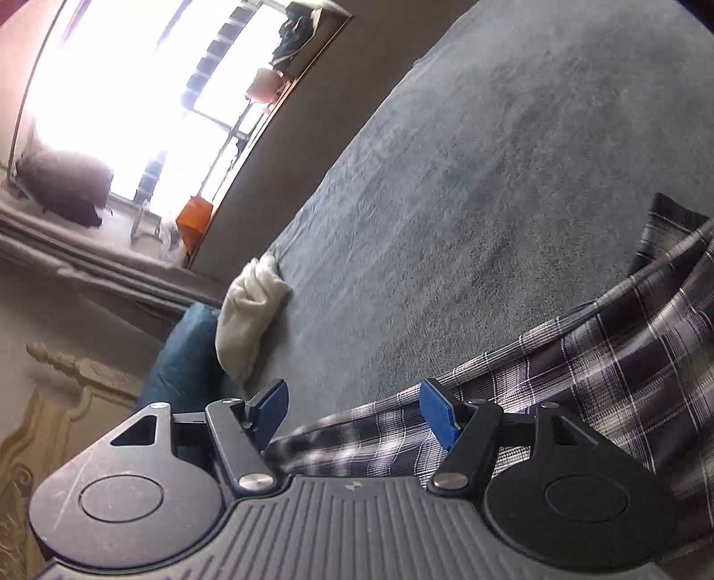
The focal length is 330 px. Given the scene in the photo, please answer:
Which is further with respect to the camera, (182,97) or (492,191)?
(182,97)

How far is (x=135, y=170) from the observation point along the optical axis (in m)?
1.618

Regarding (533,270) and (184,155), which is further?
(184,155)

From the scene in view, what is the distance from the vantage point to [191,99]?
1.441m

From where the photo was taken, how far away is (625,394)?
0.122m

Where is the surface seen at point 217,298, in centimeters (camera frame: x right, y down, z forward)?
(-66.1, -3.6, 147.2)

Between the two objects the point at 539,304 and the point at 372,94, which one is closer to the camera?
the point at 539,304

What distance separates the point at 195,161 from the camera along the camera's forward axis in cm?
170.0

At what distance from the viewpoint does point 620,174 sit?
0.175 metres

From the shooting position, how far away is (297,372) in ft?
1.545

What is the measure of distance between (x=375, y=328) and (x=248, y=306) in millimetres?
329

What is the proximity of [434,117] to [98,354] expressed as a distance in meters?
1.503

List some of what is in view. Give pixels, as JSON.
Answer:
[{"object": "carved headboard", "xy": [67, 371]}]

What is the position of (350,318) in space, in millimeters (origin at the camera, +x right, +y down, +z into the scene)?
(-7, 15, 410)

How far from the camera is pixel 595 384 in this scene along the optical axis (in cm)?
13.9

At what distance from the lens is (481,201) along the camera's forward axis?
0.961ft

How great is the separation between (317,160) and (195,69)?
40.70 inches

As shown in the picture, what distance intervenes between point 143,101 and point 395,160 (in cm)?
186.0
